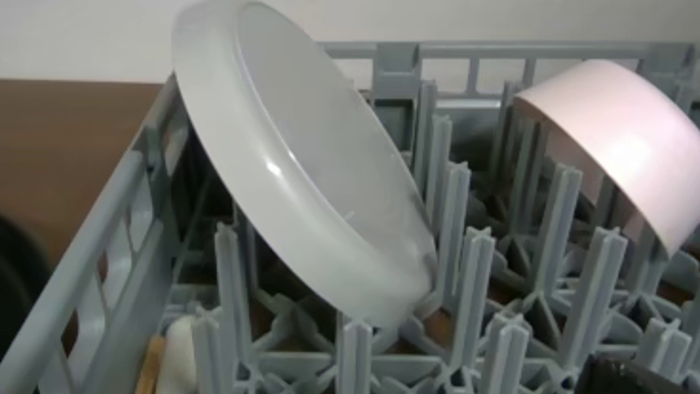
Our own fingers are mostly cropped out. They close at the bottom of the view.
gripper tip distance to the rack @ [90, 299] (cm) ... 17
gripper tip distance to the plate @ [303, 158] (cm) ... 15
